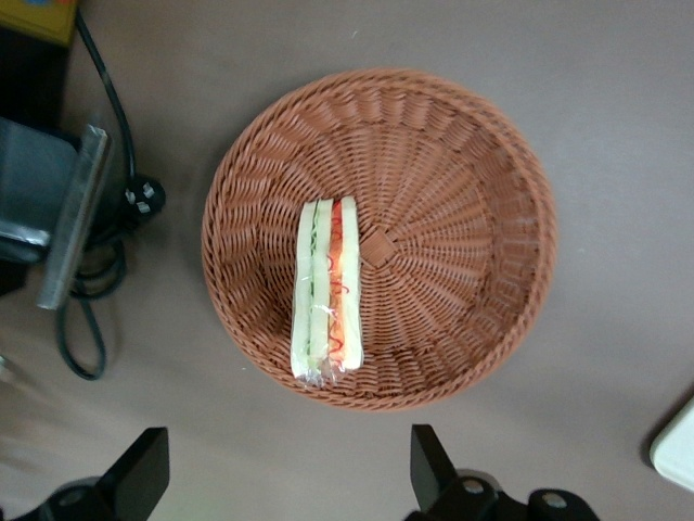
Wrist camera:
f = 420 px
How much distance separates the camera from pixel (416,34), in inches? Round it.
I'd say 14 in.
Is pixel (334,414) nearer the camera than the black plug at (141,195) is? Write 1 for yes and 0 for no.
0
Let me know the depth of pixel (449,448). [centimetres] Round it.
That's 46 cm.
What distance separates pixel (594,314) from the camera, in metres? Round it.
It's about 0.42 m away.
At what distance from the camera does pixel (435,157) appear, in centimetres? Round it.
About 36 cm from the camera.
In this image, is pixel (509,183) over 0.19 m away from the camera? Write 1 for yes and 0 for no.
1
